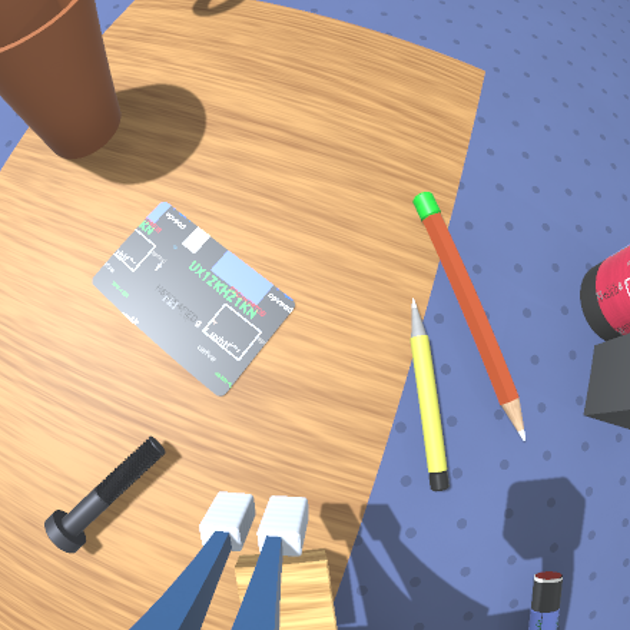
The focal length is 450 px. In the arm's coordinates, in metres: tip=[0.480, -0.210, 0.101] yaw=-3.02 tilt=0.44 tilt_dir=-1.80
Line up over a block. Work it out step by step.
Block: pixel (298, 593)
Where the gripper would land: (272, 480)
Offset right in the image ≈ 0.010 m
Offset up in the image ≈ -0.044 m
Image right, in the arm's axes = (cos(yaw), sin(yaw)) = (cos(-3.02), sin(-3.02)) = (-0.993, -0.121)
Image up, in the arm's axes = (-sin(yaw), cos(yaw)) = (0.121, -0.993)
Move = offset right × image right + offset up × image up = 0.010 × (-0.993, -0.121) + (-0.044) × (0.121, -0.993) = (-0.015, 0.042) m
Goal = tip + move = (0.480, -0.210) + (-0.015, 0.042) = (0.465, -0.168) m
Distance to move = √((-0.015)² + 0.042²) = 0.045 m
Lined up to begin with (within 0.02 m)? 0.045 ≥ 0.02, so no
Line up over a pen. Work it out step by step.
Pen: pixel (428, 404)
Where the gripper would land: (272, 480)
Offset right in the image ≈ 0.065 m
Offset up in the image ≈ 0.033 m
Image right, in the arm's axes = (cos(yaw), sin(yaw)) = (cos(-3.02), sin(-3.02)) = (-0.993, -0.121)
Image up, in the arm's axes = (-sin(yaw), cos(yaw)) = (0.121, -0.993)
Move = offset right × image right + offset up × image up = 0.065 × (-0.993, -0.121) + 0.033 × (0.121, -0.993) = (-0.061, -0.041) m
Goal = tip + move = (0.480, -0.210) + (-0.061, -0.041) = (0.419, -0.251) m
Distance to move = √((-0.061)² + (-0.041)²) = 0.073 m
Lined up to begin with (within 0.02 m)? 0.073 ≥ 0.02, so no
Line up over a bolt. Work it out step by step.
Bolt: pixel (100, 497)
Where the gripper would land: (272, 480)
Offset right in the image ≈ -0.072 m
Offset up in the image ≈ -0.012 m
Image right, in the arm's axes = (cos(yaw), sin(yaw)) = (cos(-3.02), sin(-3.02)) = (-0.993, -0.121)
Image up, in the arm's axes = (-sin(yaw), cos(yaw)) = (0.121, -0.993)
Move = offset right × image right + offset up × image up = -0.072 × (-0.993, -0.121) + (-0.012) × (0.121, -0.993) = (0.070, 0.021) m
Goal = tip + move = (0.480, -0.210) + (0.070, 0.021) = (0.550, -0.189) m
Distance to move = √(0.070² + 0.021²) = 0.073 m
Lined up to begin with (within 0.02 m)? 0.073 ≥ 0.02, so no
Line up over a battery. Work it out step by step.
Battery: pixel (544, 610)
Where the gripper would land: (272, 480)
Offset right in the image ≈ 0.123 m
Offset up in the image ≈ -0.068 m
Image right, in the arm's axes = (cos(yaw), sin(yaw)) = (cos(-3.02), sin(-3.02)) = (-0.993, -0.121)
Image up, in the arm's axes = (-sin(yaw), cos(yaw)) = (0.121, -0.993)
Move = offset right × image right + offset up × image up = 0.123 × (-0.993, -0.121) + (-0.068) × (0.121, -0.993) = (-0.130, 0.053) m
Goal = tip + move = (0.480, -0.210) + (-0.130, 0.053) = (0.350, -0.157) m
Distance to move = √((-0.130)² + 0.053²) = 0.140 m
Lined up to begin with (within 0.02 m)? 0.140 ≥ 0.02, so no
